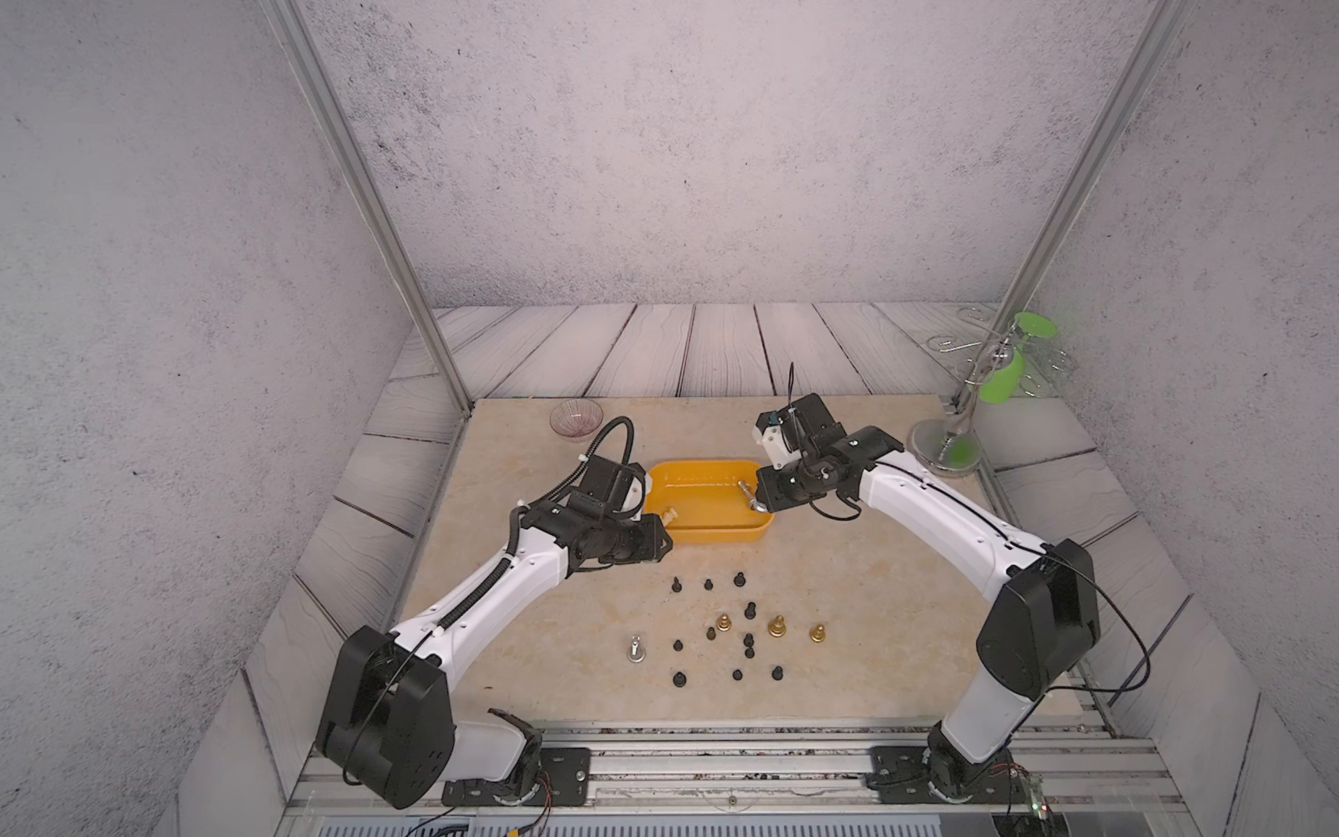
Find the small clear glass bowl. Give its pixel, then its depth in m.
(575, 419), 1.183 m
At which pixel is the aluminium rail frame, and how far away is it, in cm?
(1068, 778), 75.7 cm
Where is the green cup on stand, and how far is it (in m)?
(996, 388), 1.014 m
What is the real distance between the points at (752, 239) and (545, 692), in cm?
85.6
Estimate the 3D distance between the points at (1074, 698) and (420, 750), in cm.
92.4
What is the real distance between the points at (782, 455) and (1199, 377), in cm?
55.2
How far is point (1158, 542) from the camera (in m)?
0.763
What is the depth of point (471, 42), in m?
0.748
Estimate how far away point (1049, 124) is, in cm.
82.9
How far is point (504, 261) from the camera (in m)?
1.008
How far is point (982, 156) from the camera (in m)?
0.865
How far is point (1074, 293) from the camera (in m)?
0.921
